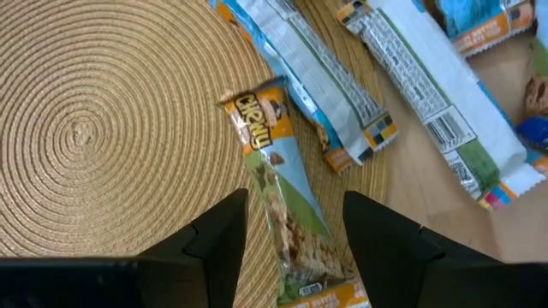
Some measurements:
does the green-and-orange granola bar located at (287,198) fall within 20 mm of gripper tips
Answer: No
